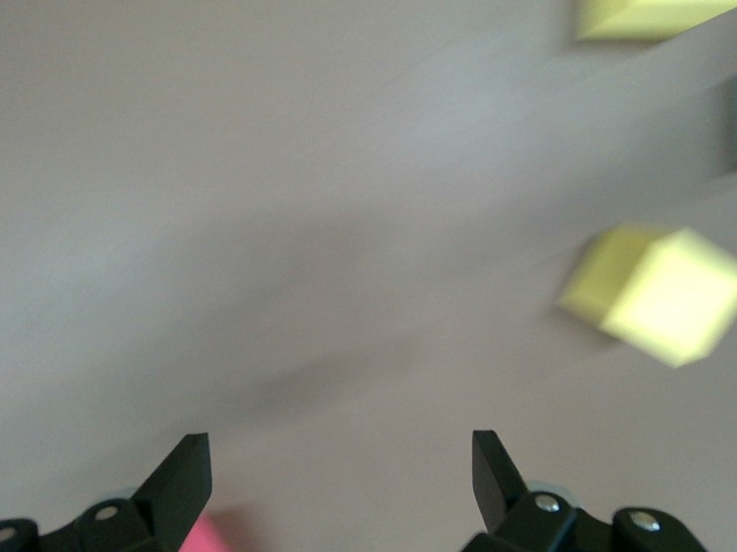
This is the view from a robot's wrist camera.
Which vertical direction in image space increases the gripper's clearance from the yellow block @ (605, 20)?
down

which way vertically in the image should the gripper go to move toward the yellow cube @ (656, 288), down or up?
up

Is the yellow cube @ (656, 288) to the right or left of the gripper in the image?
right

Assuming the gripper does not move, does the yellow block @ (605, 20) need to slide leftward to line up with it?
yes

